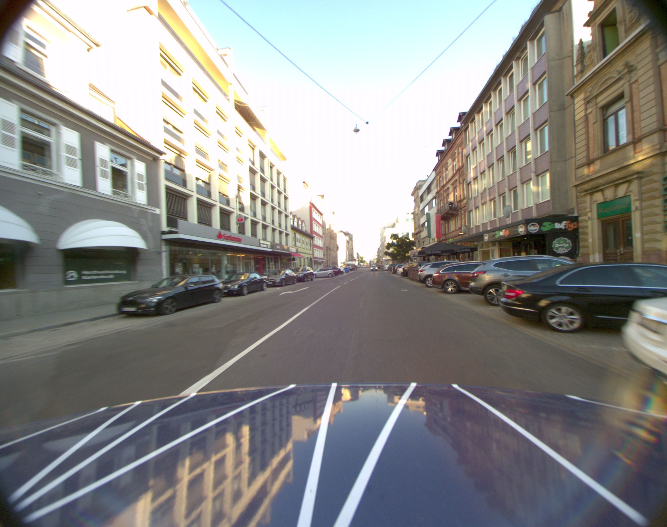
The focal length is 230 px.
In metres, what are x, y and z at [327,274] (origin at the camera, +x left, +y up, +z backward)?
(1.06, -1.15, -33.12)

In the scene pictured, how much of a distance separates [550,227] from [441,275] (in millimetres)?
7088

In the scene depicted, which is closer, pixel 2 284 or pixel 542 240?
pixel 2 284

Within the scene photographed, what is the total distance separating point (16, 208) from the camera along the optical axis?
809 centimetres

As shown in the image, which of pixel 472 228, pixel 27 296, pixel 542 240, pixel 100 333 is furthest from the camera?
pixel 472 228

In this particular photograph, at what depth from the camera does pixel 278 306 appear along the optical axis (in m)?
10.1

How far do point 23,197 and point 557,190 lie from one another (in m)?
24.1

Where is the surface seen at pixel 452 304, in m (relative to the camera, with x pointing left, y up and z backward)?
(-4.56, -1.50, -9.12)

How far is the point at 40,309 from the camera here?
8.55 meters

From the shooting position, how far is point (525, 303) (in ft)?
16.7

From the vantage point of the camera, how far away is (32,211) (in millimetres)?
8456

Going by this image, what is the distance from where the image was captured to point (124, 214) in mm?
11707

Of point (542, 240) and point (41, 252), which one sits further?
point (542, 240)

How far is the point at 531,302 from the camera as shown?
5057 mm

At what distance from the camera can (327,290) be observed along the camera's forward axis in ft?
51.9

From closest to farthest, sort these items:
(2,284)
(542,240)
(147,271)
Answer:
(2,284) < (147,271) < (542,240)

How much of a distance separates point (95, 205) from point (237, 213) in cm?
1182

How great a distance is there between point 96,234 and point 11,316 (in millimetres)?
3644

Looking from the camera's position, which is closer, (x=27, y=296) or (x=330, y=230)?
(x=27, y=296)

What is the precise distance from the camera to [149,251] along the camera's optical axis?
42.6ft

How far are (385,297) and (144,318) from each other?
393 inches

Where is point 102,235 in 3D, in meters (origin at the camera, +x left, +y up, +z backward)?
(9.70, 1.27, -9.79)

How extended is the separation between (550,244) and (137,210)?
22.2 meters
